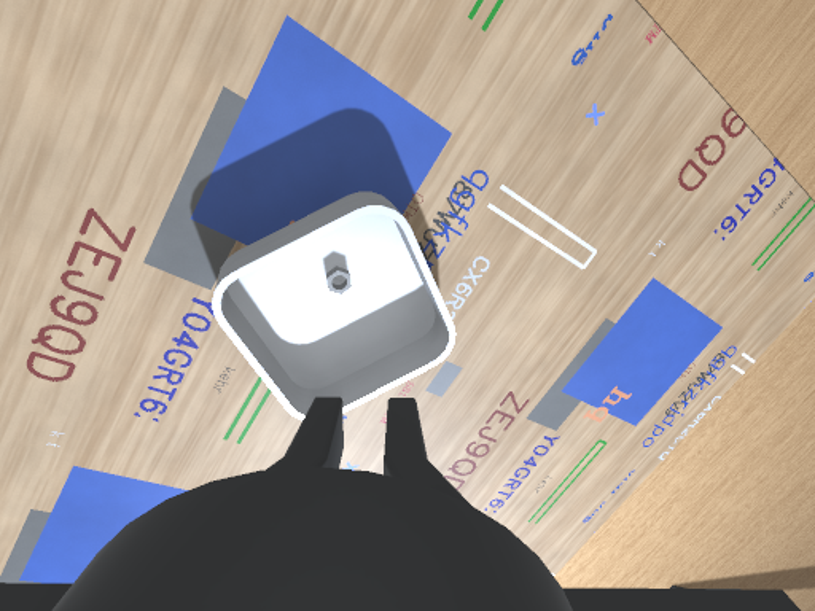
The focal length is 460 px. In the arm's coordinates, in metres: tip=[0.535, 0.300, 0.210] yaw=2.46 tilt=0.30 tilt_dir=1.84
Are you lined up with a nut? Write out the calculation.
Nut: pixel (343, 285)
Where the gripper would land: (318, 237)
Error right in the picture: about 0.016 m
Error up in the picture: about -0.046 m
Picture right, in the arm's axes = (cos(yaw), sin(yaw)) = (cos(2.46), sin(2.46)) = (-0.777, 0.630)
Picture up, in the arm's axes = (-sin(yaw), cos(yaw)) = (-0.630, -0.777)
Move = error right * picture right + error up * picture up = 0.016 * (-0.777, 0.630) + (-0.046) * (-0.630, -0.777) = (0.017, 0.046) m
Goal = tip + move = (0.535, 0.300) + (0.017, 0.046) = (0.552, 0.346) m
Length of the move = sqrt(0.017^2 + 0.046^2) = 0.049 m
Lined up (within 0.02 m)? 0.049 >= 0.02, so no
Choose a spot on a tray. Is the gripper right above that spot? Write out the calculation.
Tray: pixel (325, 323)
Where the gripper would land: (318, 237)
Error right in the picture: about 0.003 m
Error up in the picture: about -0.078 m
Picture right, in the arm's axes = (cos(yaw), sin(yaw)) = (cos(2.46), sin(2.46)) = (-0.777, 0.630)
Picture up, in the arm's axes = (-sin(yaw), cos(yaw)) = (-0.630, -0.777)
Move = error right * picture right + error up * picture up = 0.003 * (-0.777, 0.630) + (-0.078) * (-0.630, -0.777) = (0.047, 0.062) m
Goal = tip + move = (0.535, 0.300) + (0.047, 0.062) = (0.582, 0.362) m
Length of the move = sqrt(0.047^2 + 0.062^2) = 0.078 m
Lined up (within 0.02 m)? 0.078 >= 0.02, so no
